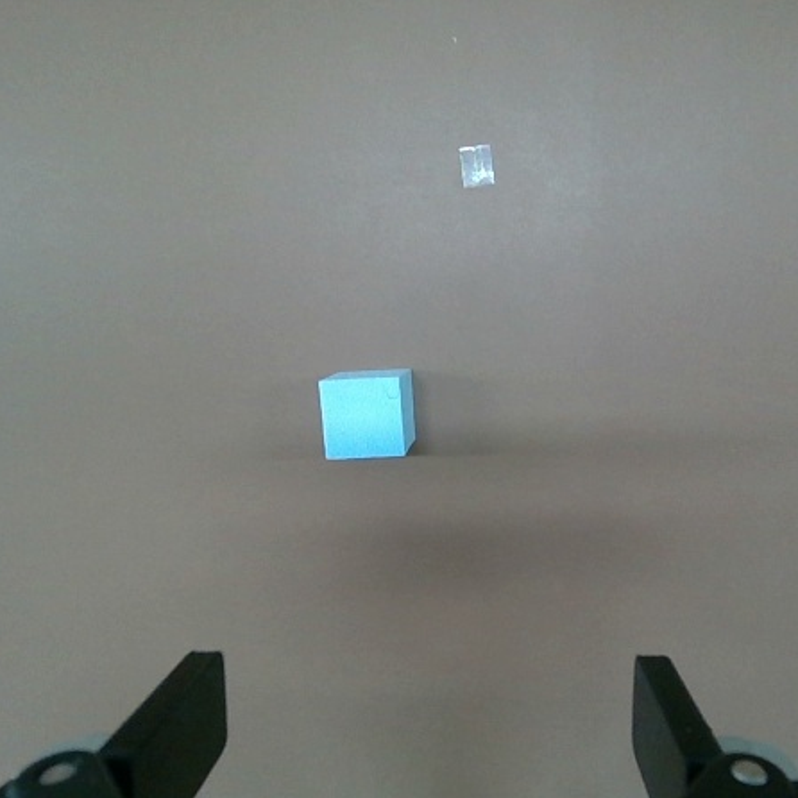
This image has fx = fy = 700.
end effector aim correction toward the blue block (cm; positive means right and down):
[-7.3, -2.4]
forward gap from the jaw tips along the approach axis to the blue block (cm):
35.8
